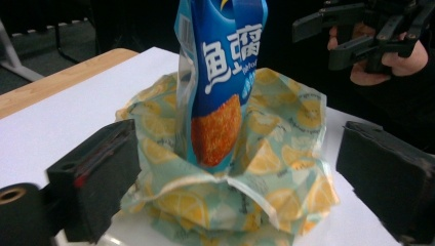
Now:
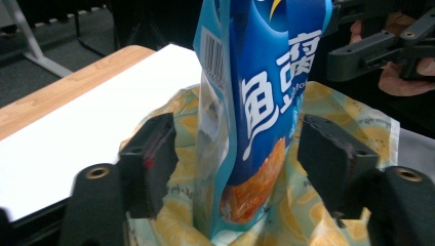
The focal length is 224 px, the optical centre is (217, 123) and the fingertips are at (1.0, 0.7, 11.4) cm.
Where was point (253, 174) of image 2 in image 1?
[214, 110]
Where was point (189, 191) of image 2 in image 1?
[171, 142]
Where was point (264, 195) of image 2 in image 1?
[226, 140]
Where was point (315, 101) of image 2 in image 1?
[269, 85]
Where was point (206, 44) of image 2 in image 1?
[182, 25]
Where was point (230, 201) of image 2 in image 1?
[199, 135]
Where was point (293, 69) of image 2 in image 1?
[245, 51]
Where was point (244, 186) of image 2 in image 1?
[208, 119]
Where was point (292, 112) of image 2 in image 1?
[245, 80]
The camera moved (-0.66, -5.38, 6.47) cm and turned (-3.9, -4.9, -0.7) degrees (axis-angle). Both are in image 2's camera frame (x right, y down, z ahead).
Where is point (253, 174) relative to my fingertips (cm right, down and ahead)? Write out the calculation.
Same point in image 1: (214, 110)
Lens distortion: small
With the camera's turn undone = (214, 110) rotated by (3.9, 4.9, 0.7) degrees = (233, 95)
Shift in y = 95 − 174 = -79 px
Pixels from centre = 95 − 123 = -28 px
Depth = (focal length × move down − pixels from centre × move ahead) ÷ shift = (224 × (-5.38) − (-28) × 6.47) ÷ (-79) = (-1205.12 − (-181.16)) ÷ (-79) = -1023.96 ÷ (-79) = 13.0 cm
Right of the camera = (x − centre x) × depth ÷ focal length = (253 − 217) × 13.0 ÷ 224 = 2.1 cm
Down from the camera = (y − centre y) × depth ÷ focal length = (174 − 123) × 13.0 ÷ 224 = 3.0 cm
From the fingertips = (right, down, depth) − fingertips = (2.1, 3.0, 13.0) − (1.0, 0.7, 11.4) = (1.1, 2.3, 1.6) cm
Is that point where the fingertips would close? no
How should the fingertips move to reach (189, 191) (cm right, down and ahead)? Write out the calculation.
Same point in image 1: (171, 142)
Lens distortion: small
With the camera's turn undone = (171, 142) rotated by (3.9, 4.9, 0.7) degrees = (191, 126)
Shift in y = 126 − 191 = -65 px
Pixels from centre = 126 − 123 = 3 px
Depth = (focal length × move down − pixels from centre × move ahead) ÷ shift = (224 × (-5.38) − 3 × 6.47) ÷ (-65) = (-1205.12 − 19.41) ÷ (-65) = -1224.53 ÷ (-65) = 18.8 cm
Right of the camera = (x − centre x) × depth ÷ focal length = (189 − 217) × 18.8 ÷ 224 = -2.4 cm
Down from the camera = (y − centre y) × depth ÷ focal length = (191 − 123) × 18.8 ÷ 224 = 5.7 cm
From the fingertips = (right, down, depth) − fingertips = (-2.4, 5.7, 18.8) − (1.0, 0.7, 11.4) = (-3.4, 5.0, 7.4) cm
Is that point where the fingertips would close? no
